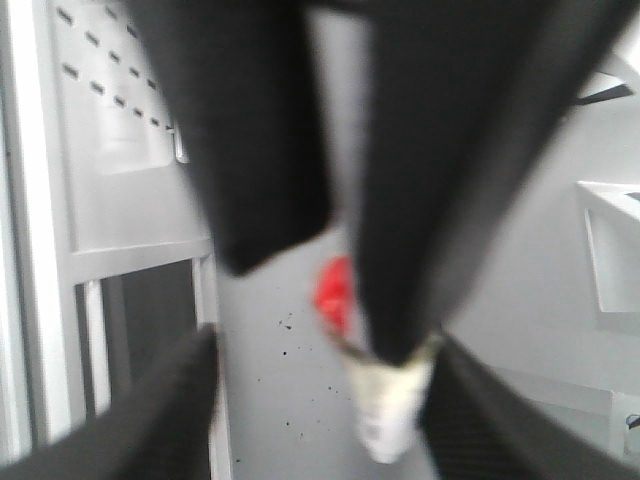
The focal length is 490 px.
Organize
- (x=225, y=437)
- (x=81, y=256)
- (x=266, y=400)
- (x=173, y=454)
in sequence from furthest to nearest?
(x=266, y=400) → (x=225, y=437) → (x=81, y=256) → (x=173, y=454)

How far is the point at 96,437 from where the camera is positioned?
6.9 cm

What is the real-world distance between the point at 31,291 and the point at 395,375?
256mm

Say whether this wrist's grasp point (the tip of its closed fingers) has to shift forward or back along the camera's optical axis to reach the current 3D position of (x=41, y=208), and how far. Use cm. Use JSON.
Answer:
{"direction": "forward", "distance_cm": 16.8}

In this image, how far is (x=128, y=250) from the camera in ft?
1.278

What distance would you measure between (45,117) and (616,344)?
524mm

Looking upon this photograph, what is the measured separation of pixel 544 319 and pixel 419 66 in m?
0.622

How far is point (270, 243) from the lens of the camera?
0.193ft

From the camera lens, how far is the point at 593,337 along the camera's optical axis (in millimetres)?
516

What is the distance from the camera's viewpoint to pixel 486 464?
7.6 cm

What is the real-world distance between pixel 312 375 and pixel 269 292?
20.1 centimetres

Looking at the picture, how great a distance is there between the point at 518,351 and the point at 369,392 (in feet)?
2.028

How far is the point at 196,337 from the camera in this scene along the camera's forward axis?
103mm

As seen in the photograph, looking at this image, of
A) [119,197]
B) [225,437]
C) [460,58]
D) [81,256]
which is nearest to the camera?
[460,58]

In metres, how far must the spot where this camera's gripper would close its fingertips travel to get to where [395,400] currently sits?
0.023

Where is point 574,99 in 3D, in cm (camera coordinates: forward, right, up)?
(4.5, 2.3, 1.1)

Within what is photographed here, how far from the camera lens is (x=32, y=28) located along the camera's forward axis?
0.945 ft

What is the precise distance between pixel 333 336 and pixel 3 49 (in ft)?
0.907

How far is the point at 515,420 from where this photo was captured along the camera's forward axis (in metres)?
0.077

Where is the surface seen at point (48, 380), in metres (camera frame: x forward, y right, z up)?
(0.282, -0.154, -0.091)

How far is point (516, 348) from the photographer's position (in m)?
0.651

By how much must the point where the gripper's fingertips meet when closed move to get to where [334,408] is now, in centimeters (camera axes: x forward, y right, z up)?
(94.8, 3.0, -37.2)

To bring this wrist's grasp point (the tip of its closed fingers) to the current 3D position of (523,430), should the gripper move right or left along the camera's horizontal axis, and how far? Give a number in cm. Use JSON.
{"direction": "right", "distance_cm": 3.1}

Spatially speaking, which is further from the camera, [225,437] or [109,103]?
[225,437]

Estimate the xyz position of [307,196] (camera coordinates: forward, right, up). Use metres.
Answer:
(0.058, -0.002, 0.003)

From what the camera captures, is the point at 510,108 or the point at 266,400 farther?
the point at 266,400

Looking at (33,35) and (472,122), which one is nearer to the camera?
(472,122)
